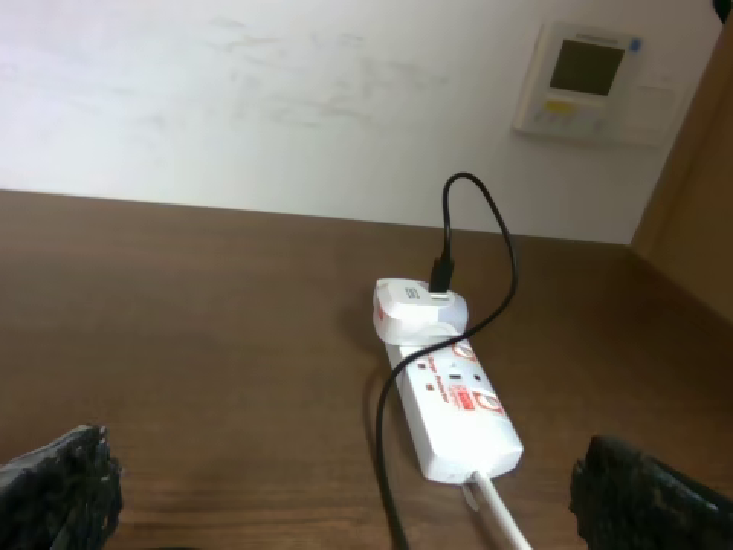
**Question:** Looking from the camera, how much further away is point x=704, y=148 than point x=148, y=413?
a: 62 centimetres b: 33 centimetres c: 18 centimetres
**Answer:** b

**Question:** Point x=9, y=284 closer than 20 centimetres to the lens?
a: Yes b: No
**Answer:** b

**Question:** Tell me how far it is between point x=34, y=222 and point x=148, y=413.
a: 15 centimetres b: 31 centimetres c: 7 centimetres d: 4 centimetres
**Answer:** b

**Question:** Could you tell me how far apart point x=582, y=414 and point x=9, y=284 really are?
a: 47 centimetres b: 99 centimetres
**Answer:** a

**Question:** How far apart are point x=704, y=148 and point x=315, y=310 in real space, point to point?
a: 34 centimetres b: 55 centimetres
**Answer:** b

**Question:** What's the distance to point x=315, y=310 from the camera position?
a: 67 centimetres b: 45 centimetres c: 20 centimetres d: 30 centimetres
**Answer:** b

